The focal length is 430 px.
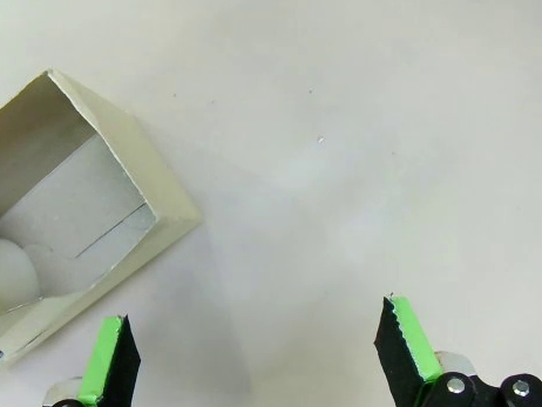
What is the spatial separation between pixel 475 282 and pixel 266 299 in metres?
0.12

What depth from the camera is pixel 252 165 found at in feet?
0.79

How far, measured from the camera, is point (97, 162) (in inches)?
9.73

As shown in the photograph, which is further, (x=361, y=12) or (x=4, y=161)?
(x=361, y=12)

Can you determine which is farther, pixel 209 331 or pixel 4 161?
pixel 209 331

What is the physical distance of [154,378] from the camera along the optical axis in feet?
0.77

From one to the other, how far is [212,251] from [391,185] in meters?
0.11

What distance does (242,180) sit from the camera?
0.24 meters

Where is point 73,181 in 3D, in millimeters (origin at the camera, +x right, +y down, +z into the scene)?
(-124, -15, 248)

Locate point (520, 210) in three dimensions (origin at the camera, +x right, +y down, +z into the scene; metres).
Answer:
(0.153, 0.004, 0.230)

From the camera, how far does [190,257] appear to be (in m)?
0.24

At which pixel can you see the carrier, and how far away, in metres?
[9, 167], 0.203 metres

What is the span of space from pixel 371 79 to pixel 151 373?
22.0cm

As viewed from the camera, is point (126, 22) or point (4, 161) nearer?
point (4, 161)

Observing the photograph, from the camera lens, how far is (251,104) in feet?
0.80

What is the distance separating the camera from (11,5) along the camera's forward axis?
26.1 cm

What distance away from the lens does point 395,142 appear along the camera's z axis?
0.780 ft

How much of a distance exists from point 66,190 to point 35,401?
0.15m
